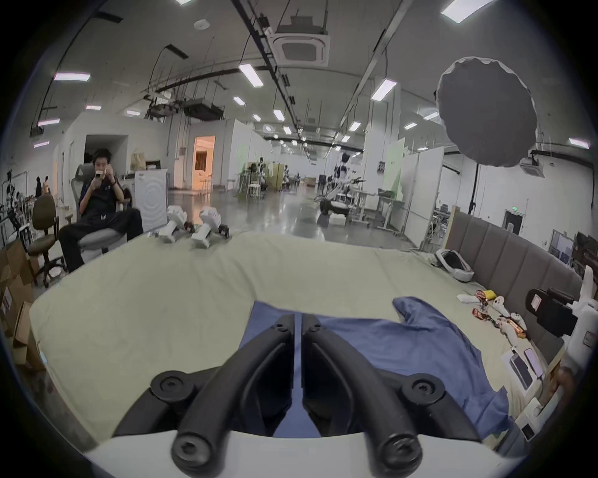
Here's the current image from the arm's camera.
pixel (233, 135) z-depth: 19 ft
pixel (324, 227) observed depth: 11 ft
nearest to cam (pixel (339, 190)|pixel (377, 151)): pixel (339, 190)
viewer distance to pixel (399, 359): 1 ft
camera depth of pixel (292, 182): 23 ft
